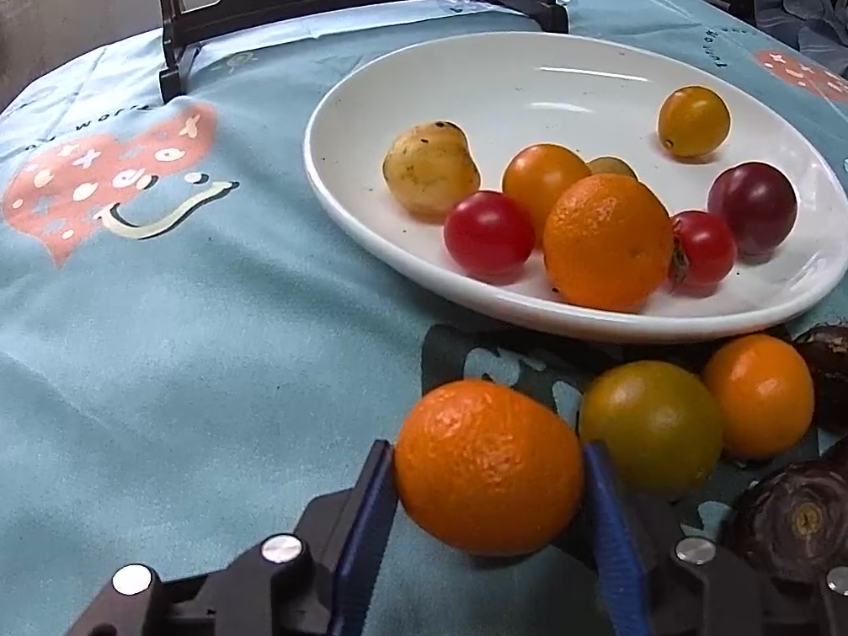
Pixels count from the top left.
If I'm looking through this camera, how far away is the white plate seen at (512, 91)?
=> 29.3 centimetres.
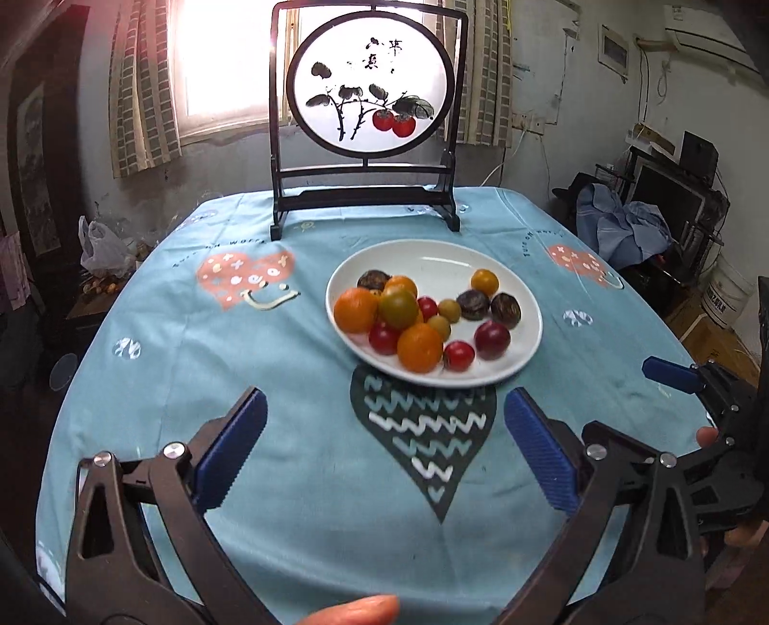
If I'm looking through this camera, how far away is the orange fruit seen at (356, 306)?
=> 27.4 centimetres.
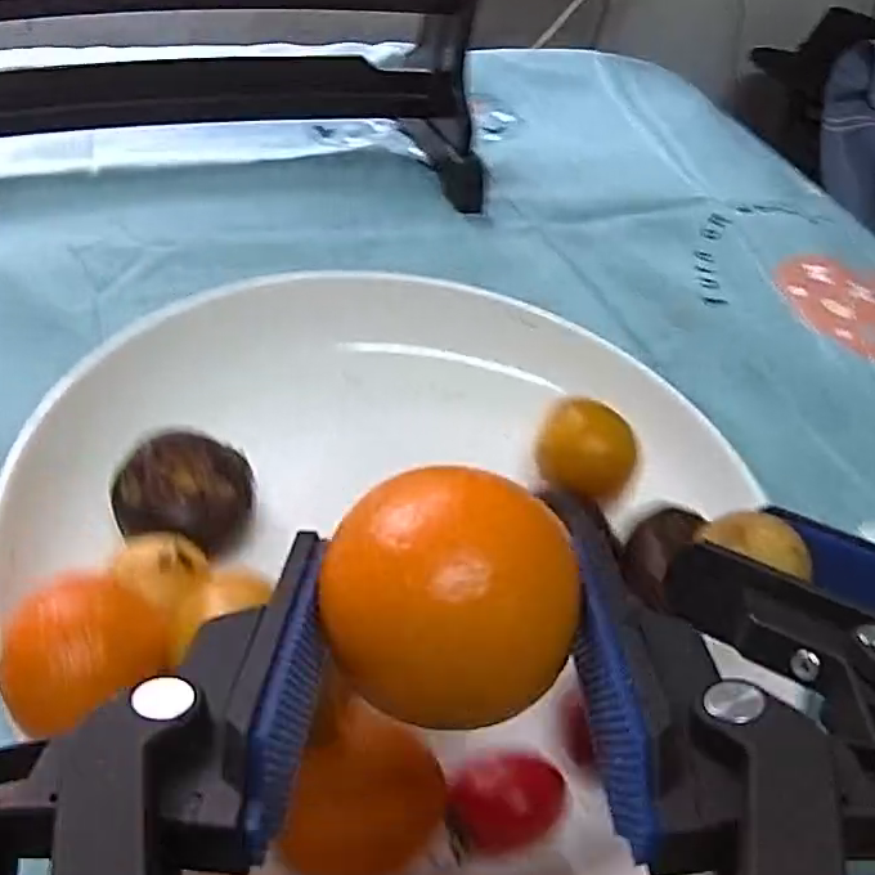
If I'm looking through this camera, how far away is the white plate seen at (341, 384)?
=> 30.9 centimetres.
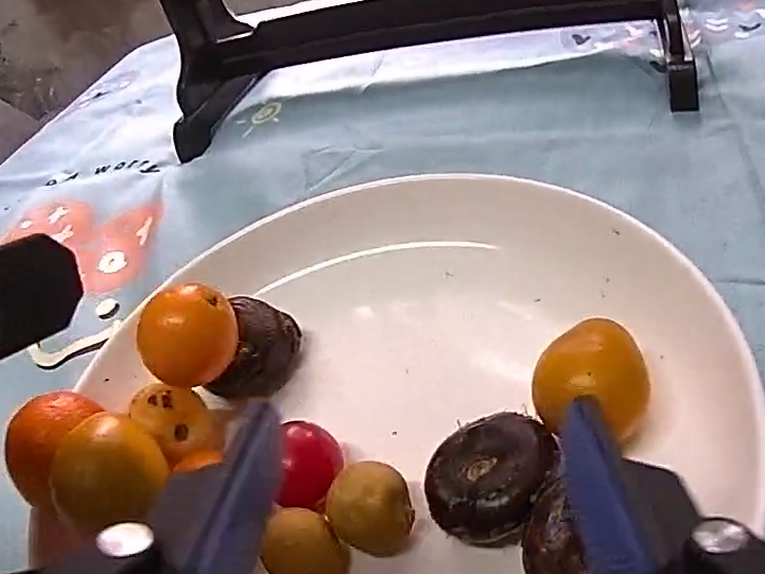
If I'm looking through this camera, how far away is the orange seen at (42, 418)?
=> 18.9 centimetres.
